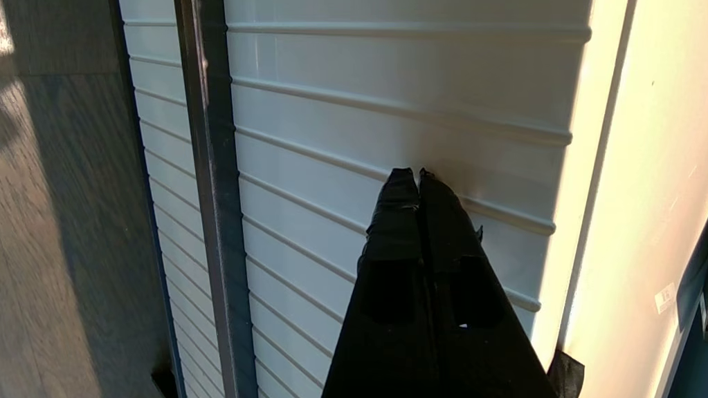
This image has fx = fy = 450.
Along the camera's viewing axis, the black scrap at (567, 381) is 14 centimeters out.
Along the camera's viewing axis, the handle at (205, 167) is 23 centimeters out.
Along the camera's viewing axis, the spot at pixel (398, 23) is 13 centimeters out.
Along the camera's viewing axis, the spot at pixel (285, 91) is 18 centimeters out.
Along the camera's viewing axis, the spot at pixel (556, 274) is 12 centimeters out.
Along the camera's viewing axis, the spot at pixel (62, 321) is 44 centimeters out.
